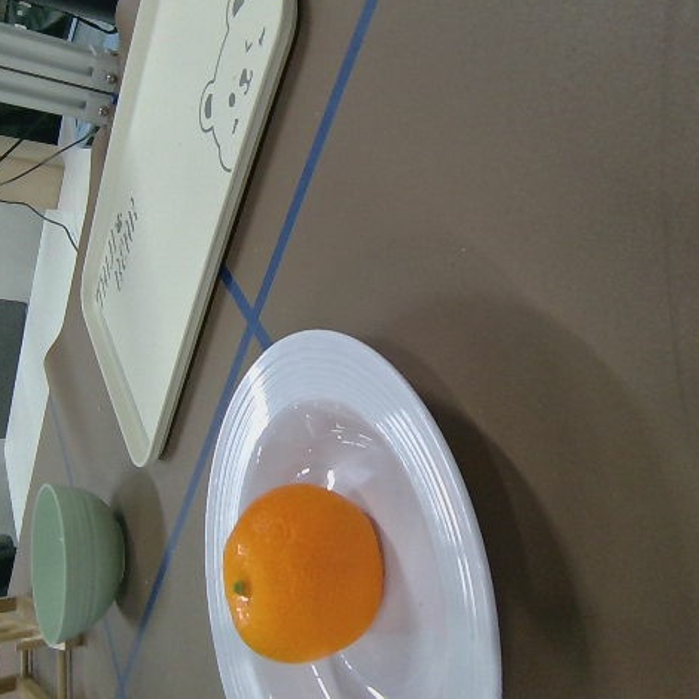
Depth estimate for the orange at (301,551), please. 0.277 m
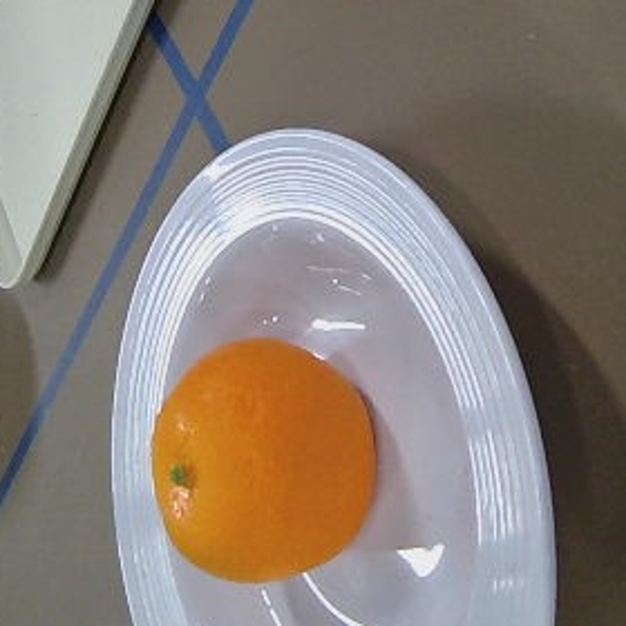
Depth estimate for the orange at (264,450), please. 0.299 m
